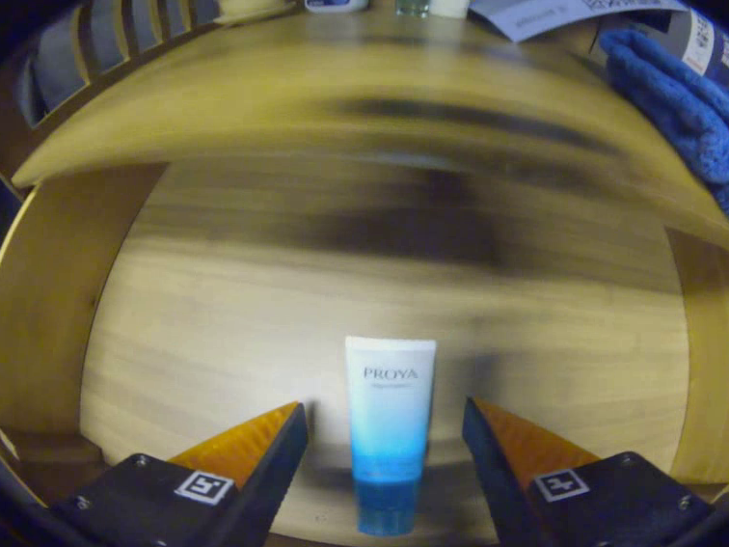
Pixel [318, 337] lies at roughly 174 millimeters from the camera.
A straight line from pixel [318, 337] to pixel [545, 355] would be 138 millimeters long.
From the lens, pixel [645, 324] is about 166 millimeters away.
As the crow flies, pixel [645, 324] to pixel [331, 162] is 286 millimeters.
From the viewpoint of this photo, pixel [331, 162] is 233 millimeters away.
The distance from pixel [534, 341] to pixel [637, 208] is 209 millimeters.
